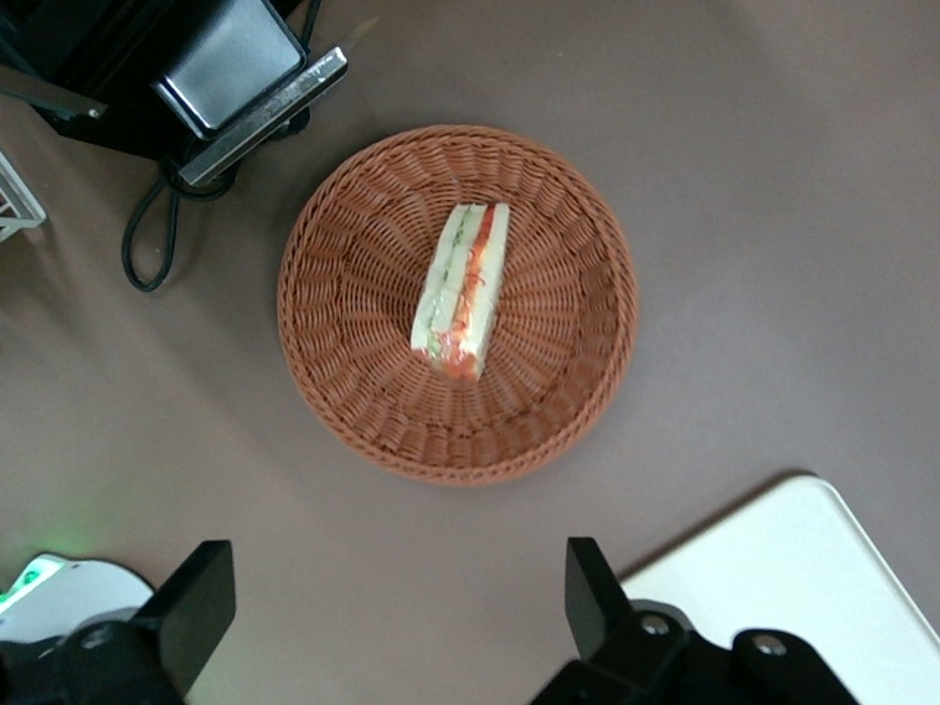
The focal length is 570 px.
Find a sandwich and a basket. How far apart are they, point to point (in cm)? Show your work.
Sandwich: pixel (463, 288), depth ≈ 41.4 cm
Basket: pixel (354, 369), depth ≈ 51.9 cm
Offset across the image ≈ 11.8 cm
Depth offset = 51.9 - 41.4 = 10.5 cm
Distance = √(offset across the image² + depth offset²) = √(11.8² + 10.5²) = 15.8 cm
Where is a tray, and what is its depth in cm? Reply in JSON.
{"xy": [793, 558], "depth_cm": 54.0}
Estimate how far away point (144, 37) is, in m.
0.390
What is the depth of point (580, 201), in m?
0.440
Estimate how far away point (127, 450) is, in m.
0.567
